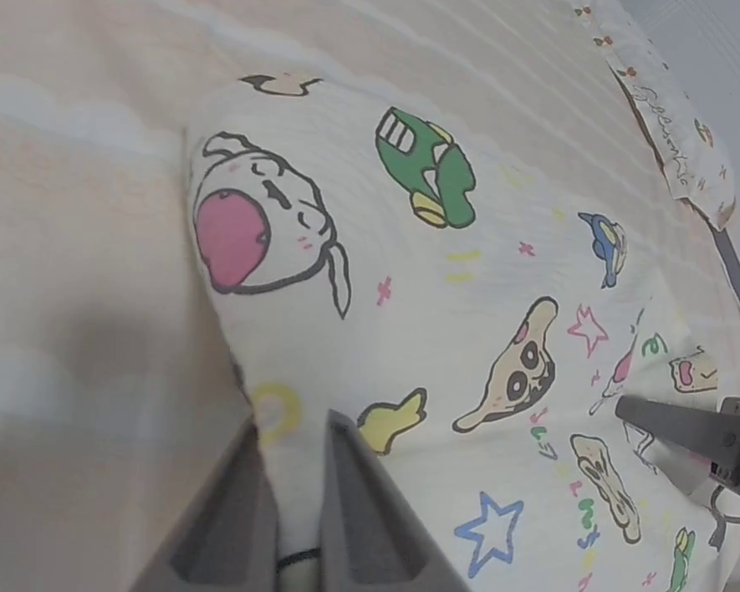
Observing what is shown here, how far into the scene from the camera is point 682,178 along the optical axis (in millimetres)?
651

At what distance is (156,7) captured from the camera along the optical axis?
5.19 inches

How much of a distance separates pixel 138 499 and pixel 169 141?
104mm

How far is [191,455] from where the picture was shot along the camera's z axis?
102mm

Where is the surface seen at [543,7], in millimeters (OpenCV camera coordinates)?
(322, -474, 628)

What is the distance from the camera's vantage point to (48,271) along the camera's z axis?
0.090 meters

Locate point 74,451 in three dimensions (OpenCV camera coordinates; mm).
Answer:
(-64, 39, 85)

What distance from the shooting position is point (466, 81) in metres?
0.276

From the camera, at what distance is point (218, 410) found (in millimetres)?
111

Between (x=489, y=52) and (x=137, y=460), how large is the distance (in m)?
0.381

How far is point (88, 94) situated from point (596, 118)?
571mm

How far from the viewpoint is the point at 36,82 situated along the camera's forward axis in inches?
3.78

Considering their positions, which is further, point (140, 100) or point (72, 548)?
point (140, 100)

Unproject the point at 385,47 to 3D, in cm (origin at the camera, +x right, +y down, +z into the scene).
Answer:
(1.3, -14.2, 22.6)

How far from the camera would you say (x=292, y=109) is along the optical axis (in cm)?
10.7

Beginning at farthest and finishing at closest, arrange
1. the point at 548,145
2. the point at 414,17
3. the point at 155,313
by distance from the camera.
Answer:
the point at 548,145
the point at 414,17
the point at 155,313

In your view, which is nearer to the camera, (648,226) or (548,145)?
(548,145)

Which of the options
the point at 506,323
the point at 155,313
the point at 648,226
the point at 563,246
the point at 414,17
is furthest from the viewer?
the point at 648,226

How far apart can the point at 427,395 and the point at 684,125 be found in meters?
0.843

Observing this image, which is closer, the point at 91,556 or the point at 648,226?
the point at 91,556

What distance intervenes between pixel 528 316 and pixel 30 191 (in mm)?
152

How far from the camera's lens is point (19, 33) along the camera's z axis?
0.308 ft
